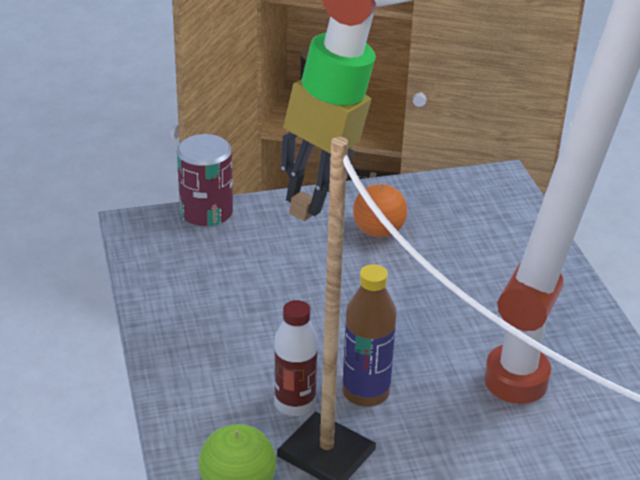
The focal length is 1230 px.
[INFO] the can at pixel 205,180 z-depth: 1.64 m.
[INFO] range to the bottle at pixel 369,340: 1.36 m.
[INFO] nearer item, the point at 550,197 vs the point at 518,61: The point at 550,197.
